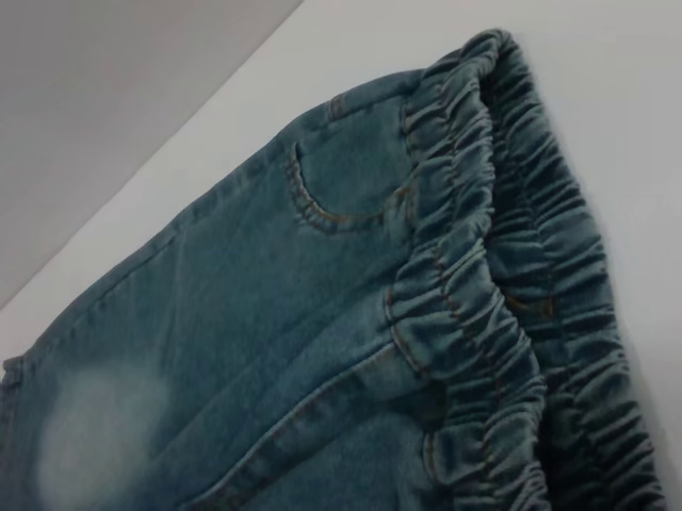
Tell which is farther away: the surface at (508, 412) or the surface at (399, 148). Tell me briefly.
That's the surface at (399, 148).
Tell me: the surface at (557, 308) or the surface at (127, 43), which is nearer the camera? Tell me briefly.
The surface at (557, 308), I think.
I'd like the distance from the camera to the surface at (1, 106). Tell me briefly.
It's 43.8 cm away.
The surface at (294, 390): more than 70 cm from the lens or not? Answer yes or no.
No.
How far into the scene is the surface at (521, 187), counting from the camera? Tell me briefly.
That's 24.5 cm.
